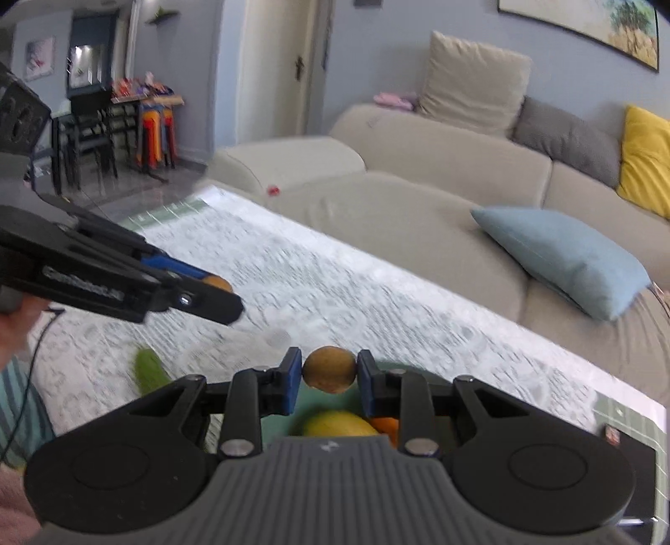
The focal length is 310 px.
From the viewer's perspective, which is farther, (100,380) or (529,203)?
(529,203)

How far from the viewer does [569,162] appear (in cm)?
86.8

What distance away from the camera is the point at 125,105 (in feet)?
7.641

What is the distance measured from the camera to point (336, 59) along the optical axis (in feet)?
4.588

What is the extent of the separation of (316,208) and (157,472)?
0.771m

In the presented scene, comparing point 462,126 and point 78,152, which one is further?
point 78,152

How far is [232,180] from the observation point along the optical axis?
0.924 meters

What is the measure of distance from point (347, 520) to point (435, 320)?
450mm

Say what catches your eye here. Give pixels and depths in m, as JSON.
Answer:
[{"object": "green cucumber", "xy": [150, 371], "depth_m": 0.281}, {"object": "orange", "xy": [385, 425], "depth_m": 0.247}, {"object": "mango", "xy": [339, 423], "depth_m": 0.237}]

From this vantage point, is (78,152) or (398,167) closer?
(398,167)

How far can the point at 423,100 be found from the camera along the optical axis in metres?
1.166

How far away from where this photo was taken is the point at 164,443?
52 mm

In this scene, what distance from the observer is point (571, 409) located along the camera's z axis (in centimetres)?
31.6

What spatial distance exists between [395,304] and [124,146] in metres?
3.993

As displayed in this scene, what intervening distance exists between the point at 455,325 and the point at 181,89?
286.2cm

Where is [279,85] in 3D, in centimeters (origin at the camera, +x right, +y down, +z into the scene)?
(-46.2, -180.9, 246.8)

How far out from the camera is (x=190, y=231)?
0.613 metres

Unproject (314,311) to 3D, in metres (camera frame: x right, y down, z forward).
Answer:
(-0.022, 0.042, 0.447)
